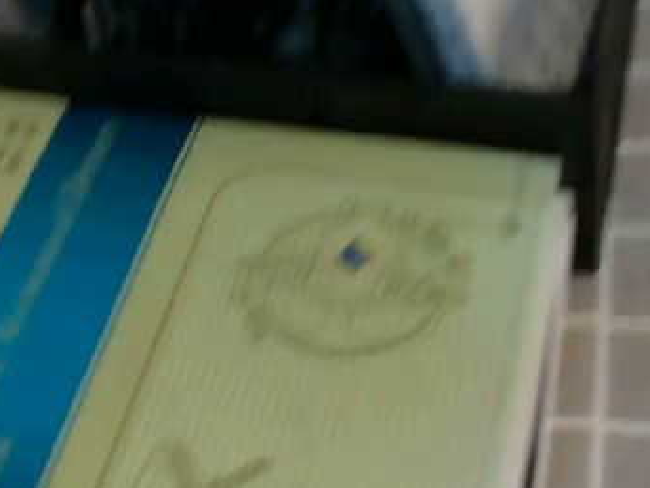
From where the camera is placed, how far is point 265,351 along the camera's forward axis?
31.2cm

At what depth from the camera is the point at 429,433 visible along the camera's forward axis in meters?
0.291

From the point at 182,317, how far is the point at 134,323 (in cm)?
1.3

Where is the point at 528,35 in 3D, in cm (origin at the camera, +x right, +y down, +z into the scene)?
(6.7, -6.8, 38.2)

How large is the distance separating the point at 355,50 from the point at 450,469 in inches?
5.43

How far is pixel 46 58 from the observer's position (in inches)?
14.44

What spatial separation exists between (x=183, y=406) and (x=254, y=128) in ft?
0.319

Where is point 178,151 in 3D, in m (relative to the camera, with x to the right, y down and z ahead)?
(-0.044, -0.028, 0.360)

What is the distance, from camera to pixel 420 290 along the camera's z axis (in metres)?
0.317

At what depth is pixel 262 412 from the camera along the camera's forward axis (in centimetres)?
30.1

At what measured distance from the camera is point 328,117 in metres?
0.351

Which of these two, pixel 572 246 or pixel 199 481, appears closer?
pixel 199 481

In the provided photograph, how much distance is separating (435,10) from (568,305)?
0.112 metres

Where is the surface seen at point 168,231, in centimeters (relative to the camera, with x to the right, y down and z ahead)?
(-4.5, -0.3, 34.1)

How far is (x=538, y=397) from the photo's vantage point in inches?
12.19

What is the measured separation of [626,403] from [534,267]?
0.071 meters

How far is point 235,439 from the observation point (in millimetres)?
298

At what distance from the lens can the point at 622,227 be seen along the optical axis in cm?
39.8

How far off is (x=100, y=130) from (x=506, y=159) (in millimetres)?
126
